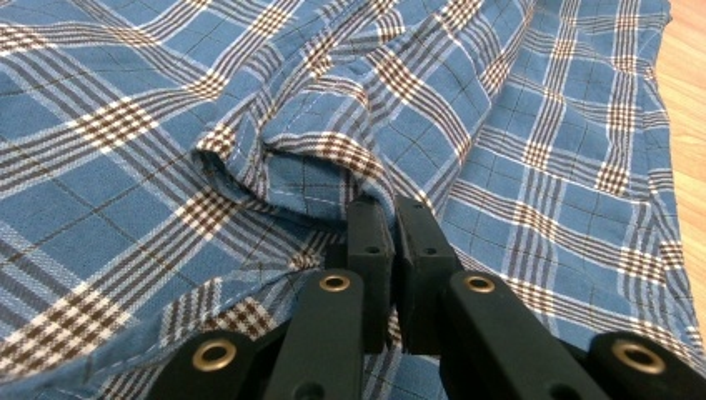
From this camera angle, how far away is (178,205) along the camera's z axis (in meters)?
0.108

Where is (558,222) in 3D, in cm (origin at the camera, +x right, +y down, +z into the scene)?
(10.1, 1.1, 17.6)

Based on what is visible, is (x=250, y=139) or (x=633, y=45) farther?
(x=633, y=45)

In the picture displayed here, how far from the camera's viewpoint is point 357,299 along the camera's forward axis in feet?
0.210

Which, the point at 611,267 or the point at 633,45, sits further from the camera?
the point at 633,45

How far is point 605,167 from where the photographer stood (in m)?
0.192

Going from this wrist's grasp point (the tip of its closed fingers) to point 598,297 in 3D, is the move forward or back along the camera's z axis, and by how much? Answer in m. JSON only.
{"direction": "forward", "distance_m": 0.039}

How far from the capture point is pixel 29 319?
0.275 feet

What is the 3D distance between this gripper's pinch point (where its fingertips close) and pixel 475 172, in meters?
0.094

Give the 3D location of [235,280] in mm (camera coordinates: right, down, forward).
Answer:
(-31, 22, 96)

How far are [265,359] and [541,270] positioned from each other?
0.138 metres

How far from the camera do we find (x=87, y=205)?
0.097m

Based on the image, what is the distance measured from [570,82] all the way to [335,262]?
221 mm

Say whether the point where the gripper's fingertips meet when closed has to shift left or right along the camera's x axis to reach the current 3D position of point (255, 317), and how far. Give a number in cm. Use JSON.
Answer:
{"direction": "left", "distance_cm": 3.4}

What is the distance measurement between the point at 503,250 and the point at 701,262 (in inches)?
3.58

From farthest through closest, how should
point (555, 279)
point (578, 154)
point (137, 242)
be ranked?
point (578, 154) → point (555, 279) → point (137, 242)

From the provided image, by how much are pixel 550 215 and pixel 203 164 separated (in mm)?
159

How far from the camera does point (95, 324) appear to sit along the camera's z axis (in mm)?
87

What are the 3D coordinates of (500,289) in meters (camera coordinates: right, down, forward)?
(0.028, 0.017, 0.067)

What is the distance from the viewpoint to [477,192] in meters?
0.179

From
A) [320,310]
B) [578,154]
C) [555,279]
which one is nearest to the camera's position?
[320,310]

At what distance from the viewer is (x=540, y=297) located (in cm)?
14.8

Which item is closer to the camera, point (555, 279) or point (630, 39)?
point (555, 279)

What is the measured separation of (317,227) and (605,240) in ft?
0.465

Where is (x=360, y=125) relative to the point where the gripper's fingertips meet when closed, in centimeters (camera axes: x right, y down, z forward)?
(-0.6, -3.0, 0.4)

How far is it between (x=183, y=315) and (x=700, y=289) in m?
0.205

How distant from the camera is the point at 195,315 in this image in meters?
0.090
